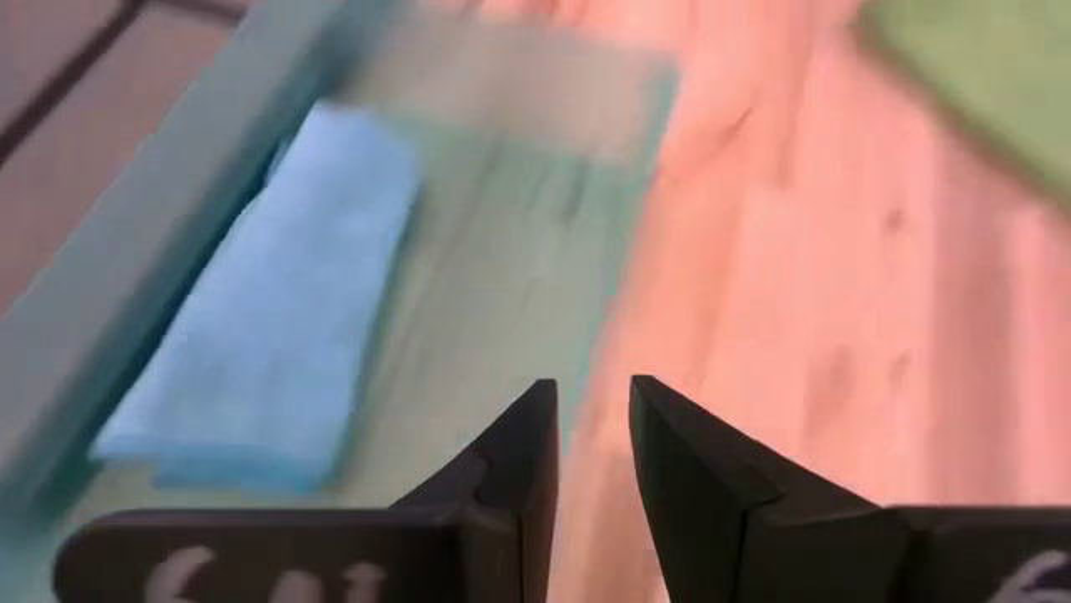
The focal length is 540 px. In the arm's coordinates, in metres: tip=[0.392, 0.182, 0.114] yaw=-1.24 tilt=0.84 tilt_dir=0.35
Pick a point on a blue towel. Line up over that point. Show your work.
Blue towel: pixel (276, 310)
Spot straight below the gripper: (572, 494)
Offset right in the picture: about -0.106 m
Offset up in the picture: about 0.057 m
Picture right, in the arm's axes = (cos(yaw), sin(yaw)) = (cos(-1.24), sin(-1.24)) = (0.325, -0.946)
Picture up, in the arm's axes = (-sin(yaw), cos(yaw)) = (0.946, 0.325)
Move = offset right * picture right + offset up * picture up = -0.106 * (0.325, -0.946) + 0.057 * (0.946, 0.325) = (0.019, 0.119) m
Goal = tip + move = (0.392, 0.182) + (0.019, 0.119) = (0.411, 0.301) m
Length of the move = sqrt(0.019^2 + 0.119^2) = 0.121 m
Lined up already (within 0.02 m)? 0.121 >= 0.02, so no
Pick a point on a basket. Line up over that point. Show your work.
Basket: pixel (117, 302)
Spot straight below the gripper: (572, 494)
Offset right in the picture: about -0.172 m
Offset up in the picture: about 0.063 m
Picture right, in the arm's axes = (cos(yaw), sin(yaw)) = (cos(-1.24), sin(-1.24)) = (0.325, -0.946)
Picture up, in the arm's axes = (-sin(yaw), cos(yaw)) = (0.946, 0.325)
Move = offset right * picture right + offset up * picture up = -0.172 * (0.325, -0.946) + 0.063 * (0.946, 0.325) = (0.004, 0.183) m
Goal = tip + move = (0.392, 0.182) + (0.004, 0.183) = (0.396, 0.365) m
Length of the move = sqrt(0.004^2 + 0.183^2) = 0.183 m
Lined up already (within 0.02 m)? 0.183 >= 0.02, so no
